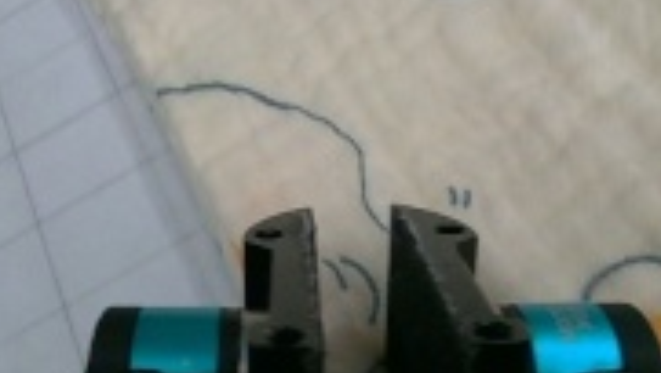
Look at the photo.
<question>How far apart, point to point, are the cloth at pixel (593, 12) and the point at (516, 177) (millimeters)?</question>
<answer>~34 millimeters</answer>
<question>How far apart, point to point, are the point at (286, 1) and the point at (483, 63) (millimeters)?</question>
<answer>~42 millimeters</answer>
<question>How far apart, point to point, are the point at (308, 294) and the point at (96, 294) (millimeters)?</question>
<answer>~62 millimeters</answer>
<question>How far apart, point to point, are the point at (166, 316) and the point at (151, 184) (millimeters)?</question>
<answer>~61 millimeters</answer>
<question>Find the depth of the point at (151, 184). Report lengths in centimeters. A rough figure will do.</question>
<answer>~14 centimeters</answer>
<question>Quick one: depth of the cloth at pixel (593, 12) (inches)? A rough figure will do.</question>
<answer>~5 inches</answer>
